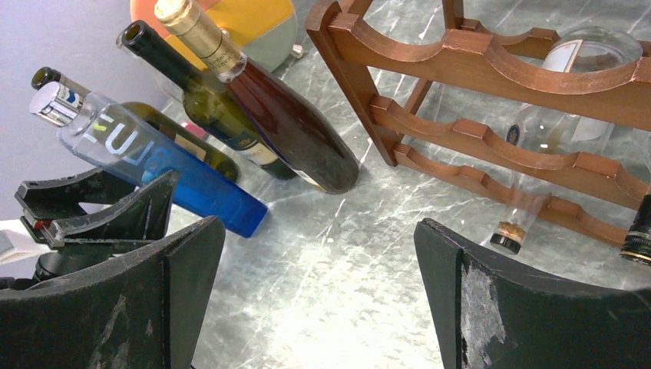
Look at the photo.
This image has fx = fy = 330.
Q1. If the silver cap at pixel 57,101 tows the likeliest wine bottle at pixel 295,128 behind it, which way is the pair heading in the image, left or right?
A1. Left.

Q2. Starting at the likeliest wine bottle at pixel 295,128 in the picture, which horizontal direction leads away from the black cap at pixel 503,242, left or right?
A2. Left.

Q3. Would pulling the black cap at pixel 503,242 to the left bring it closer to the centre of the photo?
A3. Yes.

